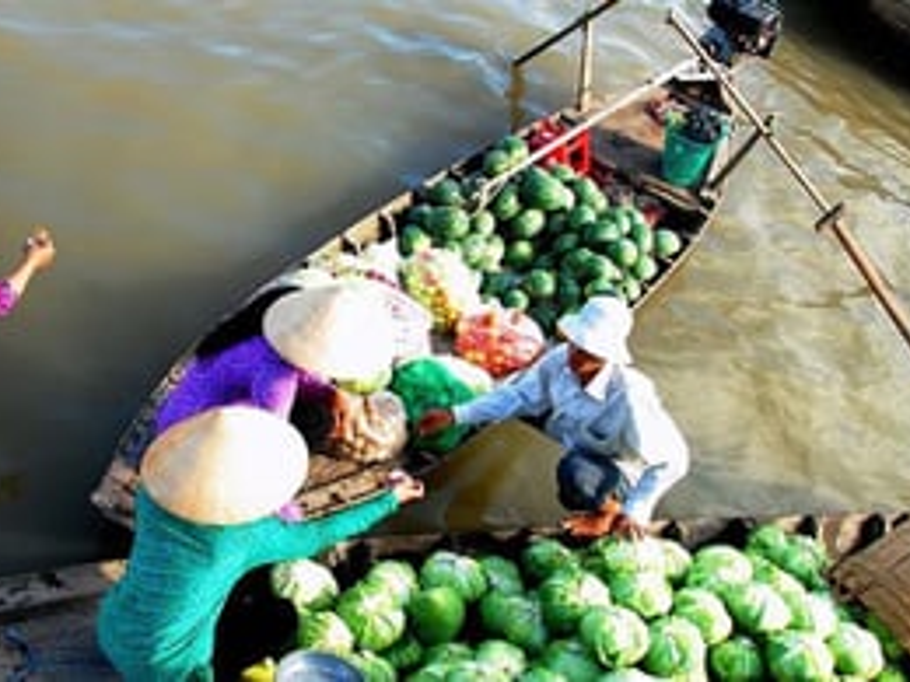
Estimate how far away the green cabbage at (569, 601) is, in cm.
488.3
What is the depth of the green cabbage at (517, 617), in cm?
484.0
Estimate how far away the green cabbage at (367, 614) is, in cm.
472.7
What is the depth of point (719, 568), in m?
5.20
